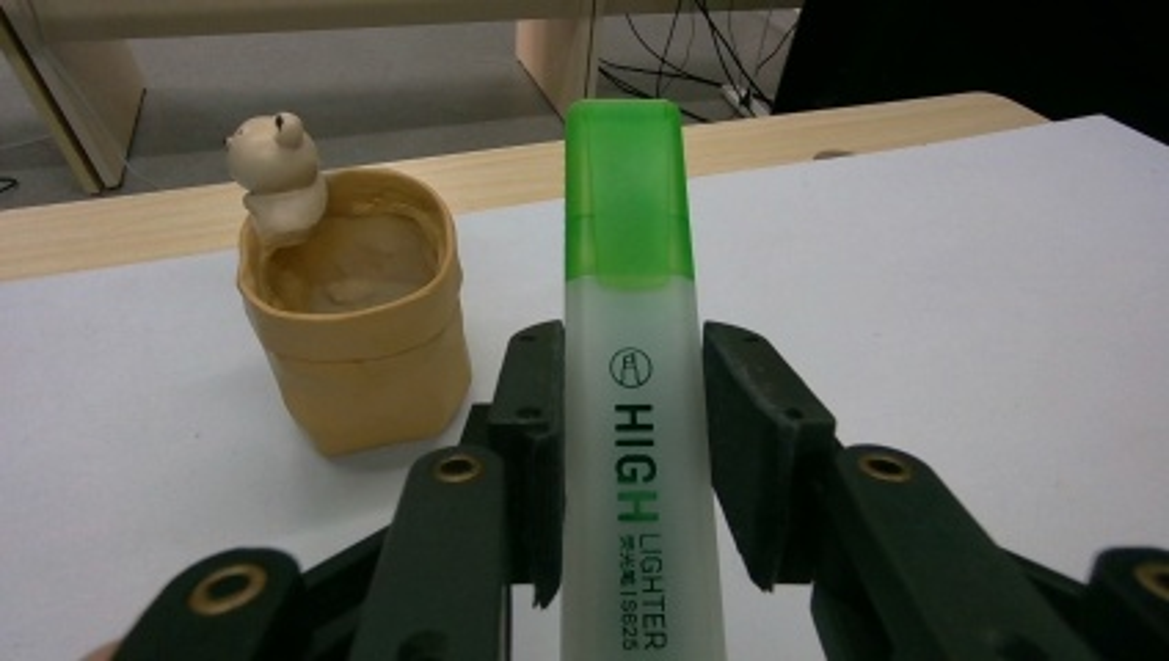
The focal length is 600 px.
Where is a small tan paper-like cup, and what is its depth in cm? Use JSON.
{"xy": [351, 296], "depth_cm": 25.2}
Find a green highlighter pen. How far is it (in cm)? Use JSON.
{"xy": [643, 596], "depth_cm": 7.9}
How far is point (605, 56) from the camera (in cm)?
202.0
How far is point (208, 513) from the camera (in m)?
0.200
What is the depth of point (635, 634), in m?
0.078
